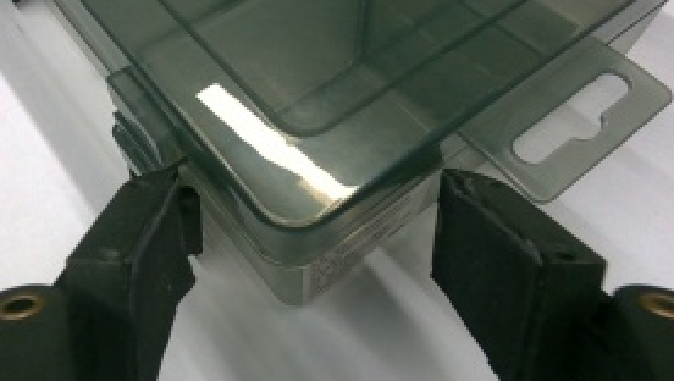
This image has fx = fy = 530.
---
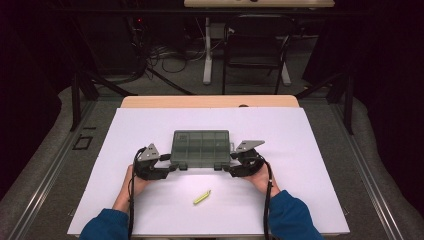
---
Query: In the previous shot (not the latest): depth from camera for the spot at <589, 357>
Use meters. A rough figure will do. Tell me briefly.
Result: About 0.07m from the camera.
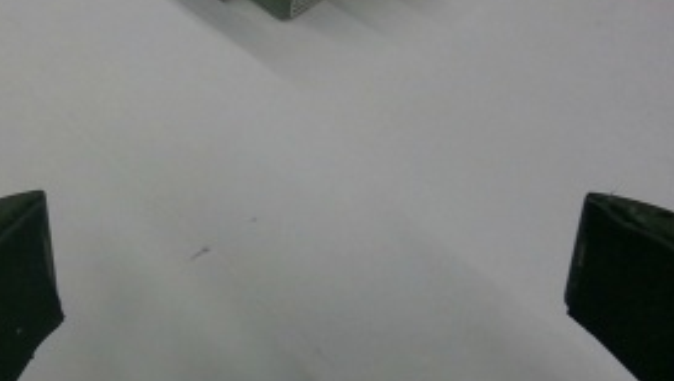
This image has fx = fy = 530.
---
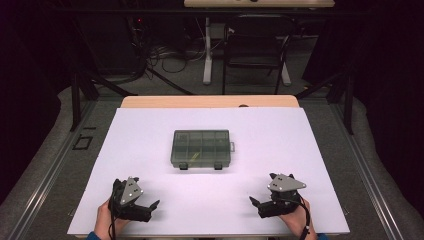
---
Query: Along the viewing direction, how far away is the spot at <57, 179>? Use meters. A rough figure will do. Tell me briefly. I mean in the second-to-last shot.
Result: Maybe 0.15m.
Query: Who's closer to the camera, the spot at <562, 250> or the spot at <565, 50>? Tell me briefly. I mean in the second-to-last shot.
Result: The spot at <562, 250> is nearer the lens.
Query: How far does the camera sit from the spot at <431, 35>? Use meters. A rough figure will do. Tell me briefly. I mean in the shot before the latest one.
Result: I'd say 0.23m.
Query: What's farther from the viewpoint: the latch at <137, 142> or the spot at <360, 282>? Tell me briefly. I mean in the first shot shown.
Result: I'd go with the spot at <360, 282>.
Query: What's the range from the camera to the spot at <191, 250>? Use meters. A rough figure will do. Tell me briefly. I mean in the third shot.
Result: 0.15m or so.
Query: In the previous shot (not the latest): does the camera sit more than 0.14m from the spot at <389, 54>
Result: yep
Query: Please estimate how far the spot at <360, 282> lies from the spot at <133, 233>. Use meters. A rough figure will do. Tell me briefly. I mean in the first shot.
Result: About 0.07m apart.
